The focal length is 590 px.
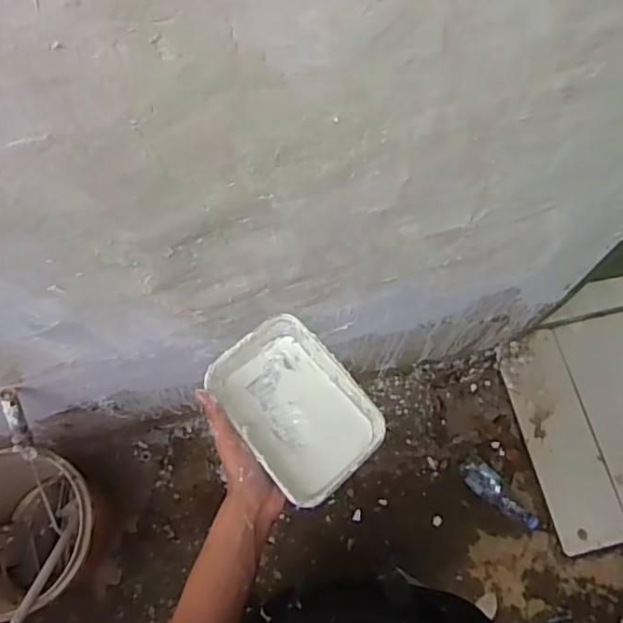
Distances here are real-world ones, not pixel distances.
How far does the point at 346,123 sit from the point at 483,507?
4.393 ft

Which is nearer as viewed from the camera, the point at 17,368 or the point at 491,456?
the point at 17,368

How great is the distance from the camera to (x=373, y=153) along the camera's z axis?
70.5 cm

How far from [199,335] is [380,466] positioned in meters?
0.83

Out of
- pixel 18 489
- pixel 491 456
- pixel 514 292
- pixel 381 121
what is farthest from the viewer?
pixel 491 456

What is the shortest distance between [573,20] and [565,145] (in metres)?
0.25

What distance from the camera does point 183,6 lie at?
458mm

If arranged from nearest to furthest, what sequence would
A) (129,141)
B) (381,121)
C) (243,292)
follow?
(129,141) → (381,121) → (243,292)

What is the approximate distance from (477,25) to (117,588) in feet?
5.09

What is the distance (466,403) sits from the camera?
5.787 feet

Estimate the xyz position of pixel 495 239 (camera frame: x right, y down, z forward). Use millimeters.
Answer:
(326, -128, 1045)

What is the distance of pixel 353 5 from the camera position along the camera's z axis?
49.6 centimetres

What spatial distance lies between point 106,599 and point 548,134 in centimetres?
149.4

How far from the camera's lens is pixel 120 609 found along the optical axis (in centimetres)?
154.4

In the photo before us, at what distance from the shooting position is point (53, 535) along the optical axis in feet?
4.70

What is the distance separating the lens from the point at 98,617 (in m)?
1.52

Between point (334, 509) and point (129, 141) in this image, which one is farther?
point (334, 509)

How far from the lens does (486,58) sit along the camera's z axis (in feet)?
1.96

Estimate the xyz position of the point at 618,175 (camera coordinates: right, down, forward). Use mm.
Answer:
(485, -214, 930)

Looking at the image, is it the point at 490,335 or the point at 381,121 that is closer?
the point at 381,121

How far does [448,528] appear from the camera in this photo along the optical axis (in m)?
1.65

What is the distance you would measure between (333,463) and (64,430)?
1077 millimetres

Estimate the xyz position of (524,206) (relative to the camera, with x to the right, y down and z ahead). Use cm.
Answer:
(34.2, -16.8, 94.7)
